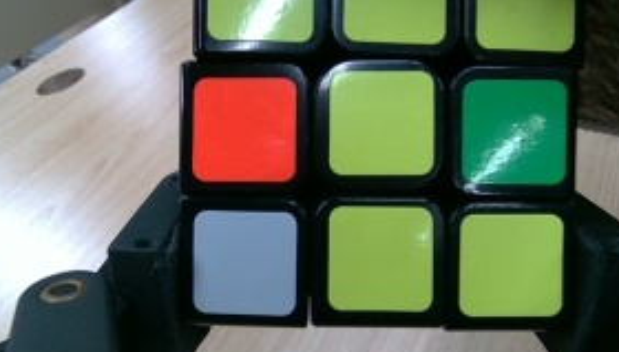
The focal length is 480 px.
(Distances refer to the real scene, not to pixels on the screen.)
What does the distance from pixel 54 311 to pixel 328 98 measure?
0.165 ft

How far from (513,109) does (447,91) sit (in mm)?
11

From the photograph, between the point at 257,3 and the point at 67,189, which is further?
the point at 67,189

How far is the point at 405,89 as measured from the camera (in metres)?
0.075

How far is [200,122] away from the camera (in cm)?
7.6

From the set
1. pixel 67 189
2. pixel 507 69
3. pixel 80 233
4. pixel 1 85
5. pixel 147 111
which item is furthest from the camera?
pixel 1 85

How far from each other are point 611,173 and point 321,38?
211mm

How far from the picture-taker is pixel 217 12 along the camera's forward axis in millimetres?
75

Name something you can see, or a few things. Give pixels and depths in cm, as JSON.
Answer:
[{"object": "cube", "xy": [381, 129], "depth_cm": 7.5}]

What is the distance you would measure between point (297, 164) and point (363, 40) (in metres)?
0.022

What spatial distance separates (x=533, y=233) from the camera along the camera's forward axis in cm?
7.6

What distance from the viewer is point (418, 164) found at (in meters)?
0.076

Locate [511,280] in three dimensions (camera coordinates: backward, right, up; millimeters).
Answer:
(-76, 32, -17)

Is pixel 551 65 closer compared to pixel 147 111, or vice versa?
pixel 551 65

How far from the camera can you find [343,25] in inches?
2.96

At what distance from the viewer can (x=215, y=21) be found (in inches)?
2.96

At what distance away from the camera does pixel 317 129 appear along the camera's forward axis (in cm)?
7.6

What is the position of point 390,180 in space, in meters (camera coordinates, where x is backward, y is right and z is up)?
(-0.076, 0.013, -0.001)
